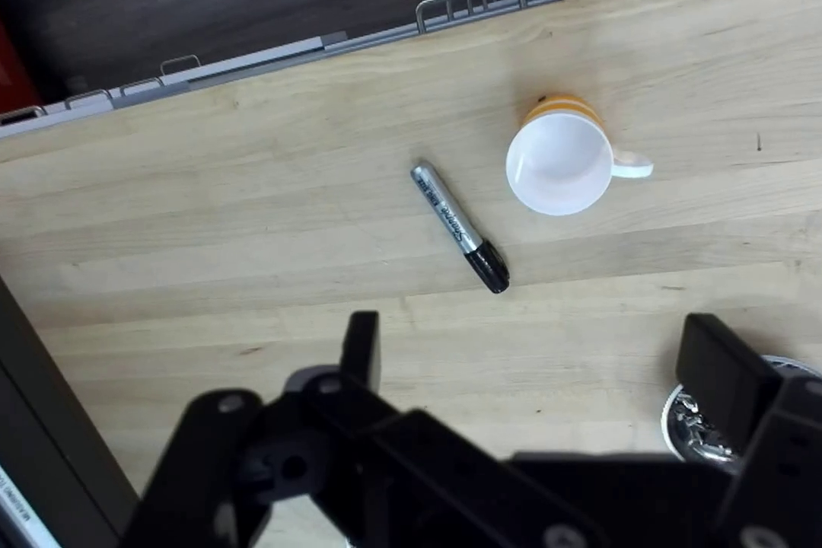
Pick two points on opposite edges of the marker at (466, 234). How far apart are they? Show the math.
Physical size ≈ 13.9 cm
Endpoints: (415, 165), (506, 288)
Apparent size = √((506 - 415)² + (288 - 165)²) = 153 px
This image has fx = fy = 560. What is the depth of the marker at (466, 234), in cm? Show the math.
Distance from the camera = focal length · physical size / apparent size = 560 · 13.9 / 153 = 50.9 cm
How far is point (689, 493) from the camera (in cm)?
8.9
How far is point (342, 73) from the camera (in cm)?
47.4
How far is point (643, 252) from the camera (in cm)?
48.8
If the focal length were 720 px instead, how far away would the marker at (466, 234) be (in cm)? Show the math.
Distance from the camera = focal length · physical size / apparent size = 720 · 13.9 / 153 = 65.4 cm
